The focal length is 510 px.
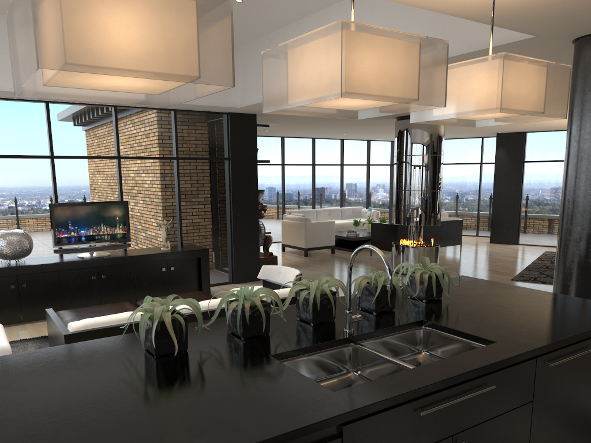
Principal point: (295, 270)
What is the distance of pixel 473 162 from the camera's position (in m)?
14.1

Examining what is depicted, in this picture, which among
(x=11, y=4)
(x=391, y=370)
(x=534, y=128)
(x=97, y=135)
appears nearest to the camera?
(x=11, y=4)

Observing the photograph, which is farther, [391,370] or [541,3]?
[541,3]

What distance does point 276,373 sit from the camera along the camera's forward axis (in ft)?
6.08

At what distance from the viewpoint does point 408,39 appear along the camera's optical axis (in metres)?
1.90

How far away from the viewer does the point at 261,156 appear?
42.4ft

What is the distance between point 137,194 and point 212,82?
6.29 metres

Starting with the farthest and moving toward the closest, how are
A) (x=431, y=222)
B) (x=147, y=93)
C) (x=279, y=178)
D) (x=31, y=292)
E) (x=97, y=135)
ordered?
(x=279, y=178) → (x=431, y=222) → (x=97, y=135) → (x=31, y=292) → (x=147, y=93)

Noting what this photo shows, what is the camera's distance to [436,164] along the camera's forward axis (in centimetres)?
851

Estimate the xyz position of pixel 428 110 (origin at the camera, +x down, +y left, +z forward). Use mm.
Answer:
(-815, -678, 2595)

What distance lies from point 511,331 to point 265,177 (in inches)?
442

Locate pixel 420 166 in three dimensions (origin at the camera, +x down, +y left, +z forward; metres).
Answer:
(-1.75, -2.10, 8.56)

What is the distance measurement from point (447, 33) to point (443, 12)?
132 cm

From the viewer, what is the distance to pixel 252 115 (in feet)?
26.7

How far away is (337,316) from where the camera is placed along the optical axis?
258cm

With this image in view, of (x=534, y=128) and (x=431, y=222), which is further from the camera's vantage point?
(x=534, y=128)

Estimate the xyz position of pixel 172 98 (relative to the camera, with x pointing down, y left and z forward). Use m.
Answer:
(-0.66, 0.47, 1.96)

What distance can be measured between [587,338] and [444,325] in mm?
644

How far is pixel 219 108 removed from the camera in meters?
7.49

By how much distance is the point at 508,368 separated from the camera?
6.56 feet

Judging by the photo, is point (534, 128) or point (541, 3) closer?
point (541, 3)

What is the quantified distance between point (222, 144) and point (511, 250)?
7.45m

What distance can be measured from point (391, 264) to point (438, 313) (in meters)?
6.79
